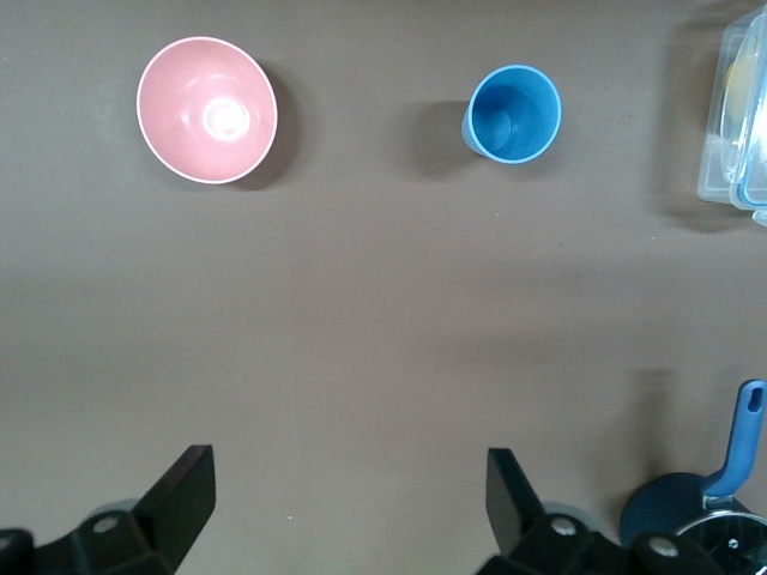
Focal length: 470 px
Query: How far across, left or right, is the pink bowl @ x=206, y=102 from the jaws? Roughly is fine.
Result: 0.17 m left.
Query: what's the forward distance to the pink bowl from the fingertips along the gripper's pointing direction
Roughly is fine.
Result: 0.35 m.
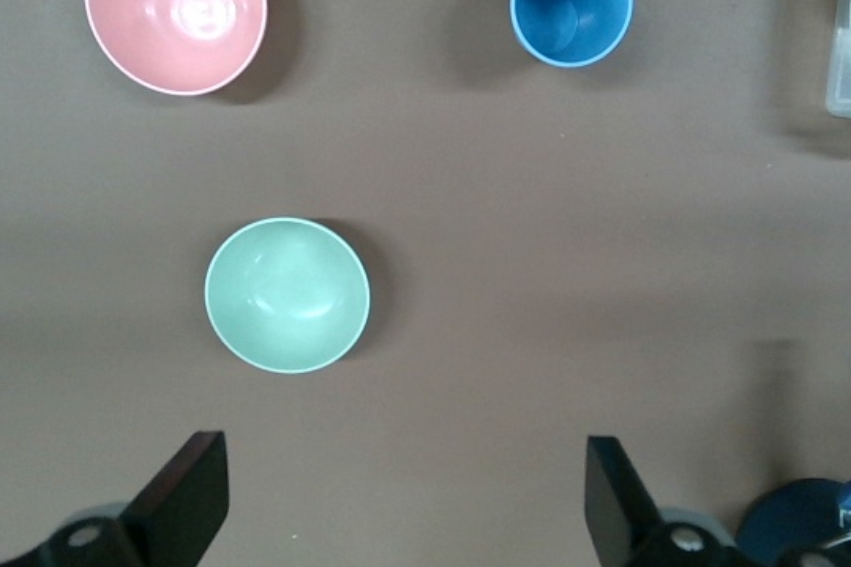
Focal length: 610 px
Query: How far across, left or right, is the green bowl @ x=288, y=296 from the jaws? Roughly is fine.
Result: 0.13 m left.
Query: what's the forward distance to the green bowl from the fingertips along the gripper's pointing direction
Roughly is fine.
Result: 0.39 m.
